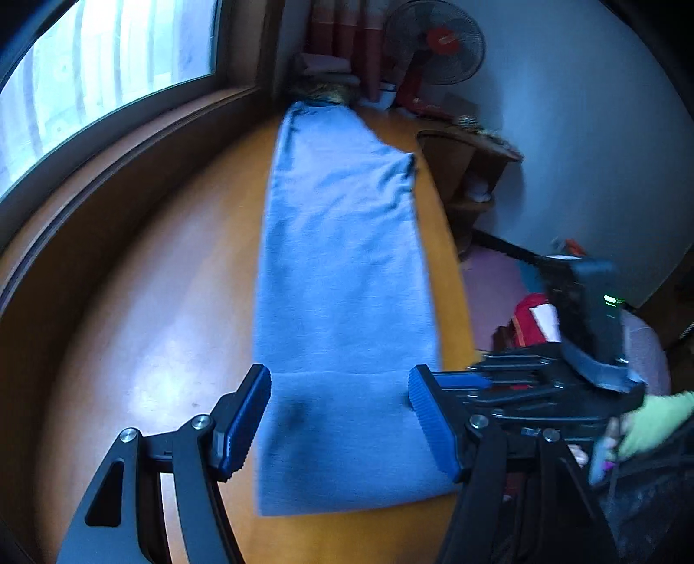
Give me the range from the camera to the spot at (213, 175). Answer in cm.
32.7cm
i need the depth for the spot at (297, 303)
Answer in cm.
22.3cm
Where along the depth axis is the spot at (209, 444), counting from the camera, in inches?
2.8in
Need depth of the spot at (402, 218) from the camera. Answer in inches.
12.3in
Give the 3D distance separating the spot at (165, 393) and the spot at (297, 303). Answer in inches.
5.2in
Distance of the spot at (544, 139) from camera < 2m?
yes
